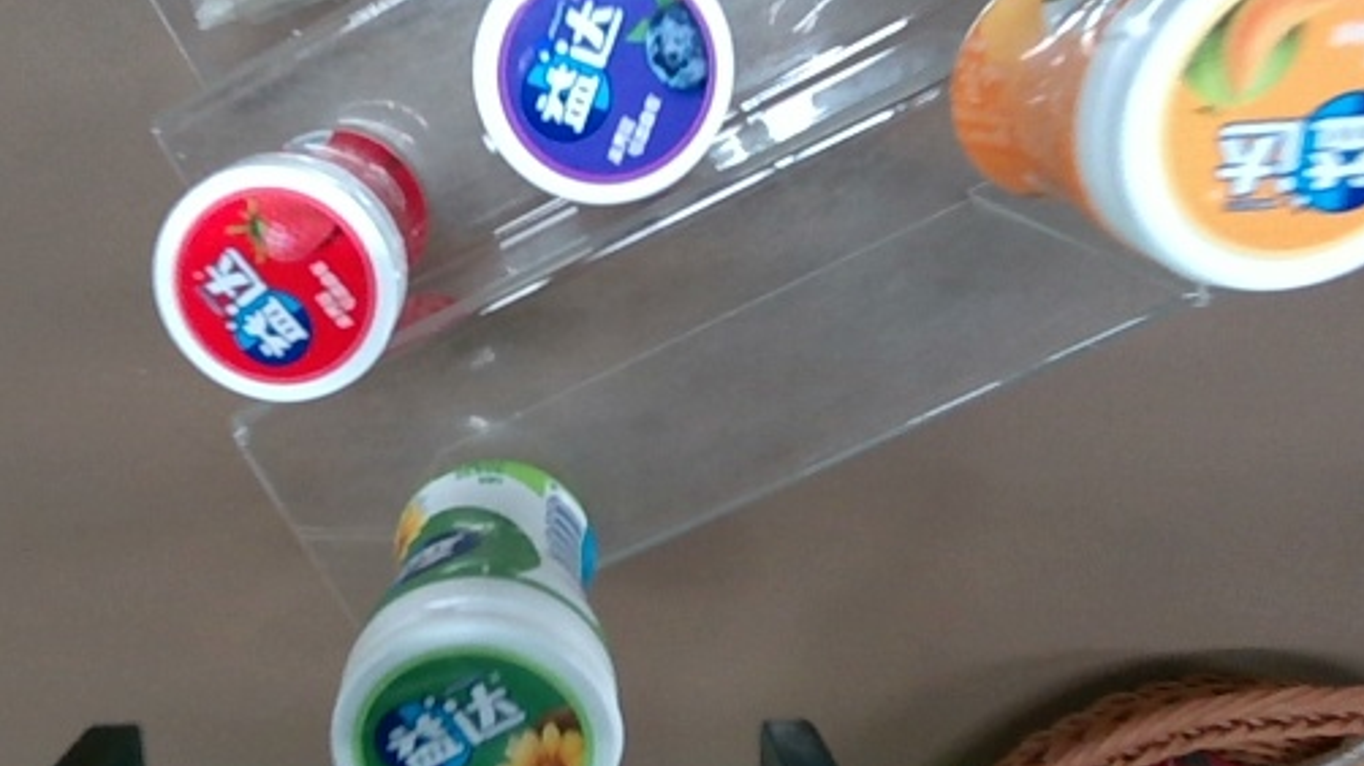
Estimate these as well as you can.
**Question:** gripper aperture needed for the red-lidded bottle at pixel 278,270?
**Answer:** 54 mm

**Question:** What is the depth value of the red-lidded bottle at pixel 278,270?
**Answer:** 231 mm

**Question:** Which one is more distant from the lens: the blue-lidded bottle at pixel 604,66 or the orange-lidded bottle at pixel 1196,101?
**Answer:** the blue-lidded bottle

